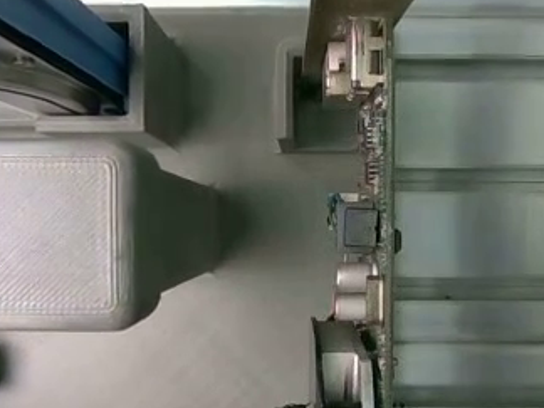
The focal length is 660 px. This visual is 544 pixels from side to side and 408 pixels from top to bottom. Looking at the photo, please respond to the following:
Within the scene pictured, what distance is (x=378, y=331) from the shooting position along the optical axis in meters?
0.137

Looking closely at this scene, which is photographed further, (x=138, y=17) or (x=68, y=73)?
(x=138, y=17)

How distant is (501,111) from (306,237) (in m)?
0.083

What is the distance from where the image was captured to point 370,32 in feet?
0.452

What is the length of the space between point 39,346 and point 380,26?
17.2 cm

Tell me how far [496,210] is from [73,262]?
0.176m

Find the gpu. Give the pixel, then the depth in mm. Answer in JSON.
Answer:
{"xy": [366, 251], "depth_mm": 143}

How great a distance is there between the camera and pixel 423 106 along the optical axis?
0.780ft

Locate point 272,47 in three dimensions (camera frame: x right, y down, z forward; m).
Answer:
(0.001, -0.055, 0.239)

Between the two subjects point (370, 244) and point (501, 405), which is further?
point (501, 405)

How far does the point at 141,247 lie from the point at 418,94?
161 mm

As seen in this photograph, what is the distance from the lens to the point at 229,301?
0.237 metres

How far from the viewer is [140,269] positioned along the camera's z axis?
3.99 inches

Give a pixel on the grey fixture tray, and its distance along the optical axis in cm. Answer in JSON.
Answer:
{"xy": [229, 353], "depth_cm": 23.7}

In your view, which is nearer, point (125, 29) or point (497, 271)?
point (125, 29)

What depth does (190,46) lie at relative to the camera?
241mm

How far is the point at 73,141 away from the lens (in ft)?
0.326

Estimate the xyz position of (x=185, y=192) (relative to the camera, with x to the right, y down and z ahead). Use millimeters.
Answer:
(-20, -3, 158)

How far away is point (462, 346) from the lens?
23.5 cm
